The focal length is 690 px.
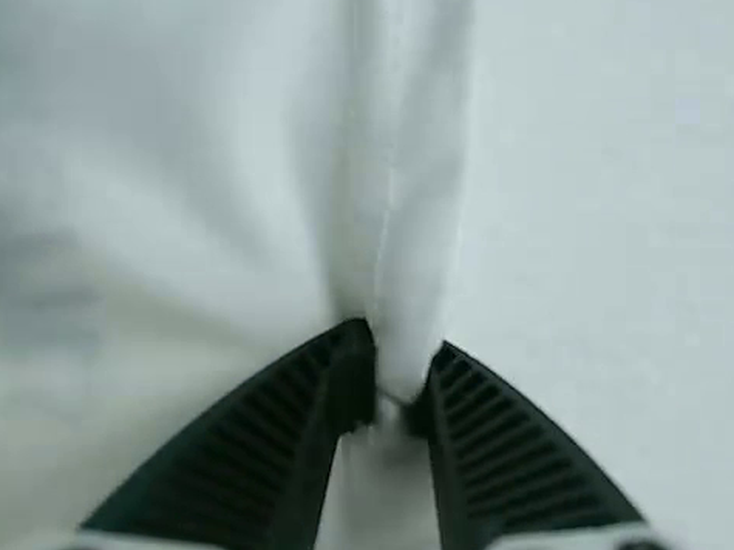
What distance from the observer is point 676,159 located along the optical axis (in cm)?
13.7

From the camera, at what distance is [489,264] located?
0.446 feet

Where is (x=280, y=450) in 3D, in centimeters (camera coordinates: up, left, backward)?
(-2.6, 1.3, -10.4)

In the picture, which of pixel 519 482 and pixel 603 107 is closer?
pixel 519 482

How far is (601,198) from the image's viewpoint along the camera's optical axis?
138 millimetres

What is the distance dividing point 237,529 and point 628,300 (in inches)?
3.45

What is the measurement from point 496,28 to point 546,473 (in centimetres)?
8.6

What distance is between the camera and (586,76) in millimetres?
138

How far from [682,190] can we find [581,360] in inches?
1.62

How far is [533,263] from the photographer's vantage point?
0.137m

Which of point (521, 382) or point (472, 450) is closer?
point (472, 450)

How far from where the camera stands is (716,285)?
137 millimetres

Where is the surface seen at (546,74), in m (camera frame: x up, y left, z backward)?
(0.040, -0.036, -0.137)

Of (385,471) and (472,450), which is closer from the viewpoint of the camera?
(472,450)

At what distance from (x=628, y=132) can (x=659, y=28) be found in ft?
0.078

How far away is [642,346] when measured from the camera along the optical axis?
138 mm

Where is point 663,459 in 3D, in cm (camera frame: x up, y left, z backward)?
(-3.7, -5.9, -13.8)

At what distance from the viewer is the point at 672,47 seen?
0.460 feet

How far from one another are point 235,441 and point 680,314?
9.1 cm

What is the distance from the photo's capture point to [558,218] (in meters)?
0.137

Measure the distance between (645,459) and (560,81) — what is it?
3.07 inches
